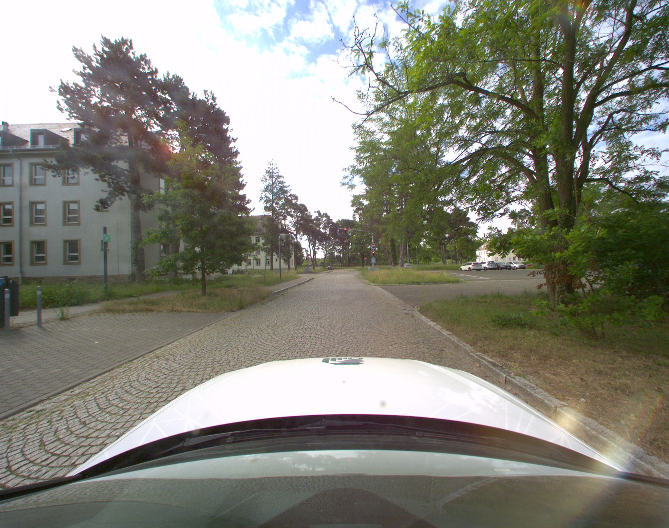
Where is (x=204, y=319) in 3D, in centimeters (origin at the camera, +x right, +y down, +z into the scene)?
(-432, 179, 802)

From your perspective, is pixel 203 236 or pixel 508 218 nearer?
pixel 508 218

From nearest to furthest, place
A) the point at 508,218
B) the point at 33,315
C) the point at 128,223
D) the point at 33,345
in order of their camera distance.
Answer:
1. the point at 508,218
2. the point at 33,345
3. the point at 33,315
4. the point at 128,223

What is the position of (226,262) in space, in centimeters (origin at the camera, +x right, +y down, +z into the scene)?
(-557, 0, 1240)

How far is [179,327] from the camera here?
703 cm

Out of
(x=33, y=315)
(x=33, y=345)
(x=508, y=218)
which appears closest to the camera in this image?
(x=508, y=218)

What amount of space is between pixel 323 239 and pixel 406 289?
4454 centimetres

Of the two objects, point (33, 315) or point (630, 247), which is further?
point (33, 315)

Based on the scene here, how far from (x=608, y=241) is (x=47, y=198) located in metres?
36.6

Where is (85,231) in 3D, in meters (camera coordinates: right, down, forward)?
(-22.42, -2.69, 22.15)

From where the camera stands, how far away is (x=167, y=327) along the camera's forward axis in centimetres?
701

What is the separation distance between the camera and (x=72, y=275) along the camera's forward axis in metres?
22.1

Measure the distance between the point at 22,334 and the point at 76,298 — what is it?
18.6ft

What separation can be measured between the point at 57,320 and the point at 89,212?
20.6 meters

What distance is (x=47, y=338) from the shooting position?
5935 mm

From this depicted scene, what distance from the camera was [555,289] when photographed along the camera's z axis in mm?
5936

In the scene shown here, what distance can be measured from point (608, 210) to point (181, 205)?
1611 cm

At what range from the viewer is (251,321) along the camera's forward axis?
7.38m

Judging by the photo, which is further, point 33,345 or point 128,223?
point 128,223

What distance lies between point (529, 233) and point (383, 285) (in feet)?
49.3

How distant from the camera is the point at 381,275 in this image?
22.0 meters

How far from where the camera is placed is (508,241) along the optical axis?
3.75m

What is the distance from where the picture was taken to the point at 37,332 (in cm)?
640
